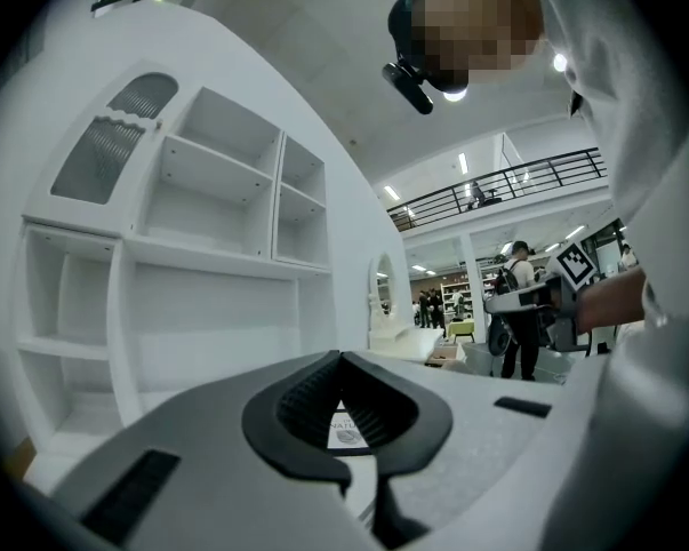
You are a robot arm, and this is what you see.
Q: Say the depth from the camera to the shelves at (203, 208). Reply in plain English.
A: Somewhere near 0.54 meters.
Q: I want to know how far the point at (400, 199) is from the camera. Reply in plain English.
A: 5.46 meters or so.
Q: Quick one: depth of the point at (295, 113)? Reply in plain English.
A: Approximately 1.07 meters.
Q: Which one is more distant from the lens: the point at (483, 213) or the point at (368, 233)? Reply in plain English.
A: The point at (483, 213), it's more distant.
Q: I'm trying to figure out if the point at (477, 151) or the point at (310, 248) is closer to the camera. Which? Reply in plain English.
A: The point at (310, 248) is nearer the lens.
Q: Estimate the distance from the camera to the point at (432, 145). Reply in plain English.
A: Depth: 3.64 meters.
